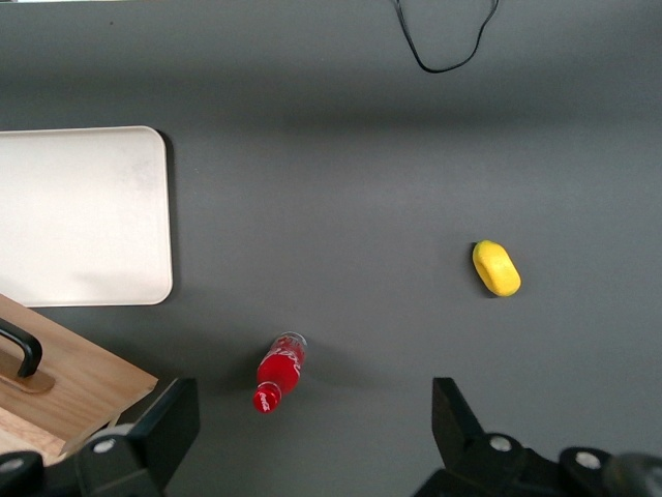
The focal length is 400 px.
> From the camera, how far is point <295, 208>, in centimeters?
60.0 centimeters.
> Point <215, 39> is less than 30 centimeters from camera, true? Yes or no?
No.
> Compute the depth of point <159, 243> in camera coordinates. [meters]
0.609 meters.
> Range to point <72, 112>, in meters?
0.599 meters.
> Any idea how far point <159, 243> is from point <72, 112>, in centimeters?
23.8 centimeters.
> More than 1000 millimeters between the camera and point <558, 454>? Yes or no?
No.
